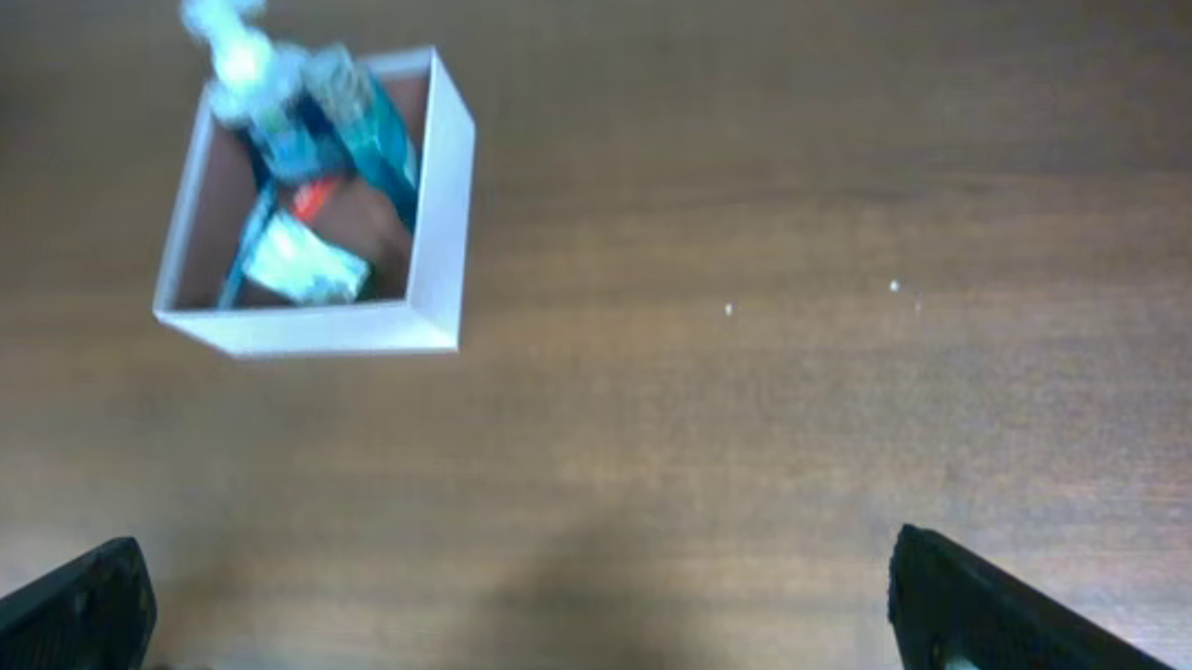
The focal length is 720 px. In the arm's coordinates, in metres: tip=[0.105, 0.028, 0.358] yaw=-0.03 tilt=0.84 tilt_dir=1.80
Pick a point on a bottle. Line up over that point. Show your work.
Bottle: pixel (346, 89)
Going straight down, the gripper lands at: (670, 596)
Gap right in the image ~ -0.149 m
Gap up in the image ~ 0.271 m
Image right, in the arm's axes = (cos(yaw), sin(yaw)) = (cos(-0.03), sin(-0.03)) = (1.000, -0.030)
Image up, in the arm's axes = (-sin(yaw), cos(yaw)) = (0.030, 1.000)
Move = gap right * image right + gap up * image up = -0.149 * (1.000, -0.030) + 0.271 * (0.030, 1.000) = (-0.141, 0.275) m
Target = tip + move = (0.105, 0.028) + (-0.141, 0.275) = (-0.036, 0.303) m
Distance to move = sqrt((-0.141)**2 + 0.275**2) = 0.309 m
Lined up already (within 0.02 m)? 0.309 >= 0.02, so no
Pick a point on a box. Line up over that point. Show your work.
Box: pixel (414, 321)
Going straight down, the gripper lands at: (670, 596)
Gap right in the image ~ -0.145 m
Gap up in the image ~ 0.167 m
Image right, in the arm's axes = (cos(yaw), sin(yaw)) = (cos(-0.03), sin(-0.03)) = (1.000, -0.030)
Image up, in the arm's axes = (-sin(yaw), cos(yaw)) = (0.030, 1.000)
Move = gap right * image right + gap up * image up = -0.145 * (1.000, -0.030) + 0.167 * (0.030, 1.000) = (-0.140, 0.171) m
Target = tip + move = (0.105, 0.028) + (-0.140, 0.171) = (-0.035, 0.199) m
Distance to move = sqrt((-0.140)**2 + 0.171**2) = 0.221 m
Lined up already (within 0.02 m)? 0.221 >= 0.02, so no
